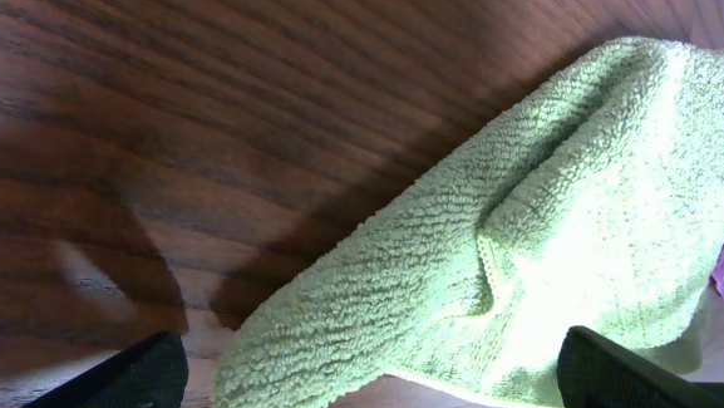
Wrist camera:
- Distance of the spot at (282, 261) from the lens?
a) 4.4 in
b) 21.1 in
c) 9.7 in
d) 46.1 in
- a
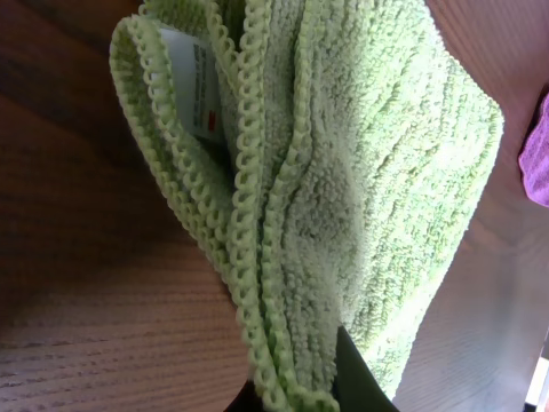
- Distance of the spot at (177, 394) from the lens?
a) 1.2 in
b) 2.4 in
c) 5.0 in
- c
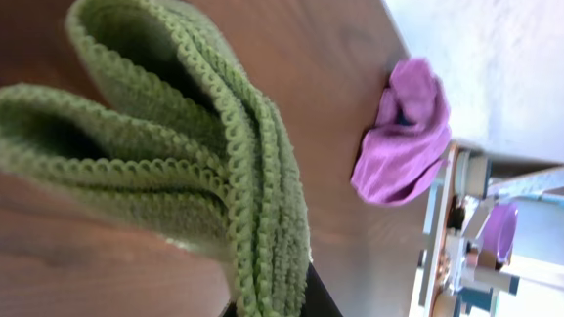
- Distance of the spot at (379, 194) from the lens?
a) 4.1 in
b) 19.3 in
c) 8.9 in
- b
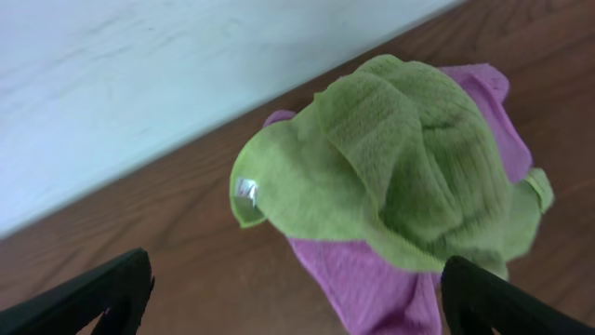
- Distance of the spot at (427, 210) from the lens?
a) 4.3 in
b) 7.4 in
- b
